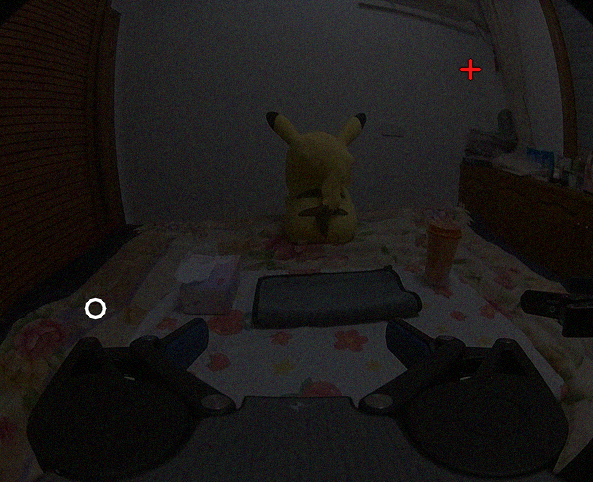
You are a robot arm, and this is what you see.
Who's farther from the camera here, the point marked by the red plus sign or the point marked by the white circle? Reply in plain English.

I think the point marked by the red plus sign.

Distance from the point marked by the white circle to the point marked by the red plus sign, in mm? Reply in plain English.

About 2599 mm.

